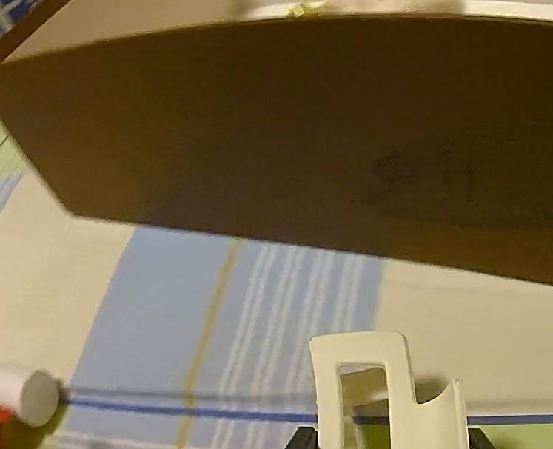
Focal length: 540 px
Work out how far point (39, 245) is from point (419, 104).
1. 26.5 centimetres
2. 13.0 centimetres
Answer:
1
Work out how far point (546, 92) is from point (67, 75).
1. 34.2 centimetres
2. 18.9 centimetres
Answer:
2
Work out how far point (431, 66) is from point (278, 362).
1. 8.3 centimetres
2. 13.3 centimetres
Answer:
2
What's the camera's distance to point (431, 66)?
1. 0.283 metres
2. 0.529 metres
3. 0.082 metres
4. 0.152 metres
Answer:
4
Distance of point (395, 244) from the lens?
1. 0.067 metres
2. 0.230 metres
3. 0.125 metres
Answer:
2
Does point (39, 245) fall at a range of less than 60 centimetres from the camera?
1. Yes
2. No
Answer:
1
